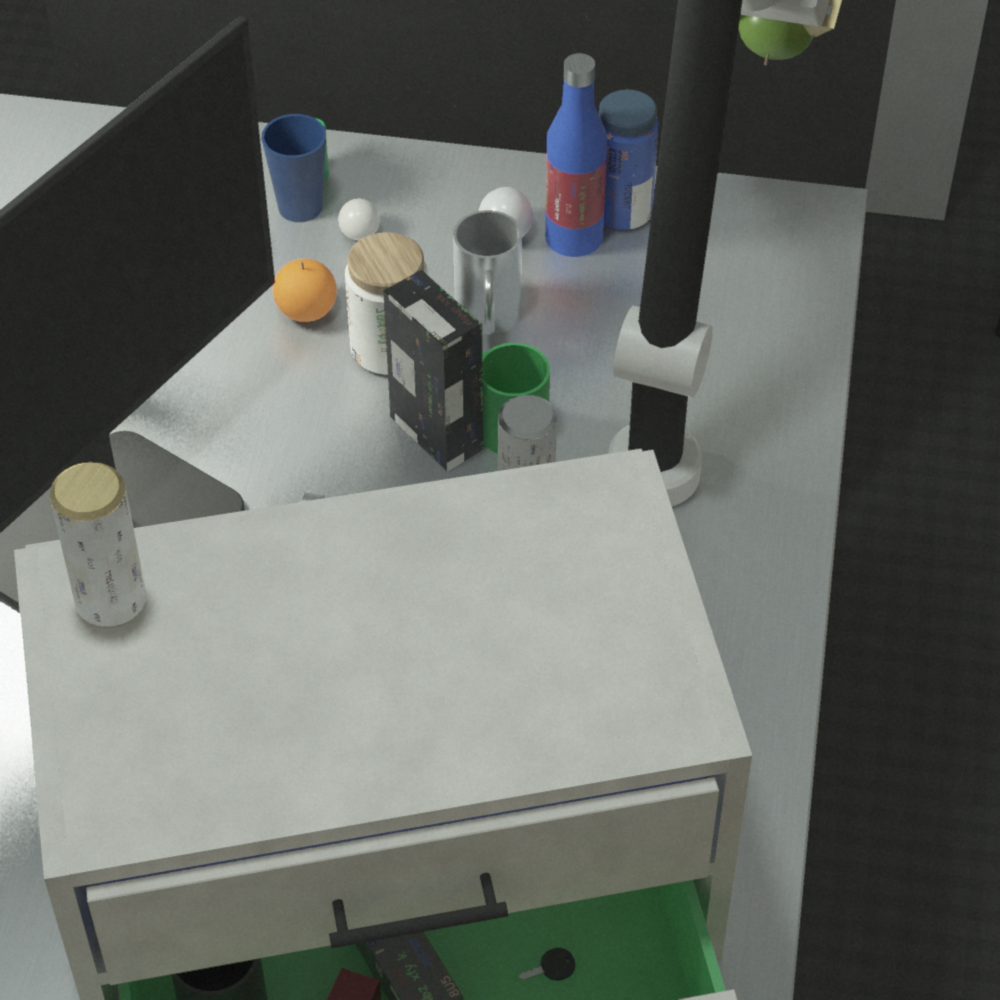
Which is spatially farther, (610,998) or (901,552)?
(901,552)

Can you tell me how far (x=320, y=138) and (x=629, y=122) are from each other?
0.323 m

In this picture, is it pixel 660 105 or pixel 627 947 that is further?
pixel 660 105

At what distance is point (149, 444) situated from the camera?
2229mm

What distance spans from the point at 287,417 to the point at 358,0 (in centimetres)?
68.8

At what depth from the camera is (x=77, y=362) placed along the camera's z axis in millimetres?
1977

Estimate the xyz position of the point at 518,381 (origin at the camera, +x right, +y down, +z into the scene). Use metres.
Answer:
(0.018, -0.114, 2.246)

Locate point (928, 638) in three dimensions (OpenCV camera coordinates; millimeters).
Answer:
(595, 192, 3231)

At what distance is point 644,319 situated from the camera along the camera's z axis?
204.5 cm

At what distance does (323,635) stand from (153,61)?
1.332m

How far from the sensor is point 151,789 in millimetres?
1638

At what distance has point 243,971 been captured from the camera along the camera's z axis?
72.67 inches

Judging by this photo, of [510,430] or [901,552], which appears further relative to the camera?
[901,552]

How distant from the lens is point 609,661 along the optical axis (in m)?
1.708

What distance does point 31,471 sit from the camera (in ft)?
6.548

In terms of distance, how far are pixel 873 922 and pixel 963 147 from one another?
58.46 inches

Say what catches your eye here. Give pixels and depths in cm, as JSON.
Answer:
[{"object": "can", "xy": [98, 544], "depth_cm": 164.8}, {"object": "jar", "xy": [629, 157], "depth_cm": 234.5}]

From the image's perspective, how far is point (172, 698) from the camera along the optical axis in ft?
5.537
